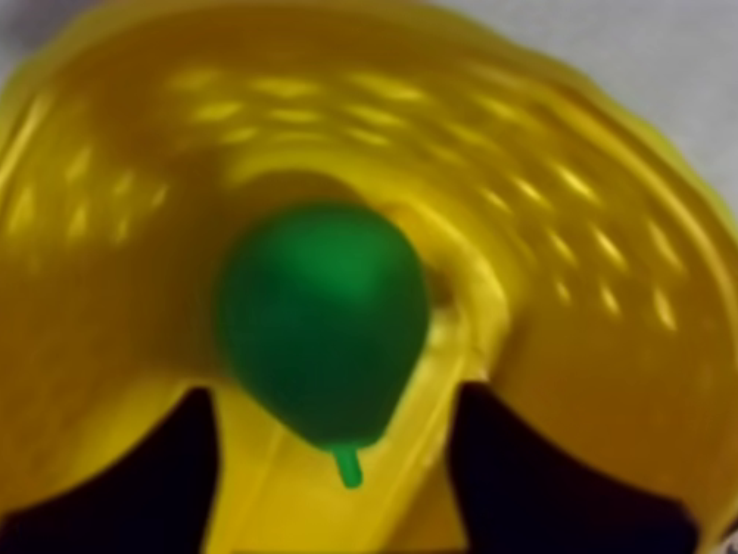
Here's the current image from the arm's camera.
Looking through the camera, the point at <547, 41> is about 0.210 meters away.
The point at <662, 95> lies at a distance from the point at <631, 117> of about 0.022 meters.
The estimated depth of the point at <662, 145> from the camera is 0.219 meters.
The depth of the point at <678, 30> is 0.215 meters.
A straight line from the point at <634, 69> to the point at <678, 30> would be 0.036 meters long.
